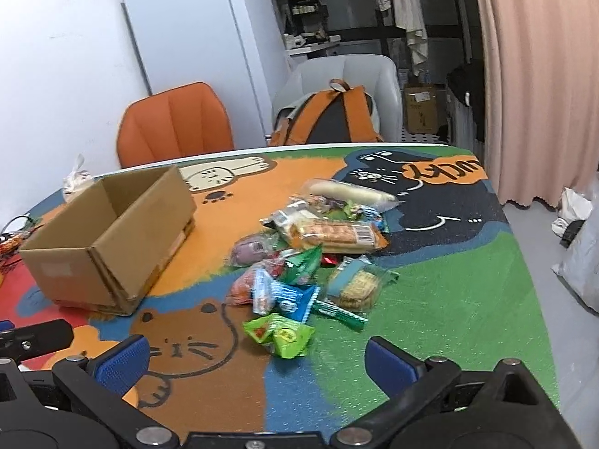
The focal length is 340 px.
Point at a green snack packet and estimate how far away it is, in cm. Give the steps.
Position in the image: (302, 265)
Edges: (285, 259), (317, 268)
Span in pixels = √((317 − 285)² + (268 − 259)²) = 33 px
Physical span ≈ 3.1 cm
Depth = focal length × physical span / span in pixels = 340 × 3.1 / 33 = 31.9 cm
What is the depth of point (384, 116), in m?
0.874
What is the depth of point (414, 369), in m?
0.090
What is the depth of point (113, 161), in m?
1.273
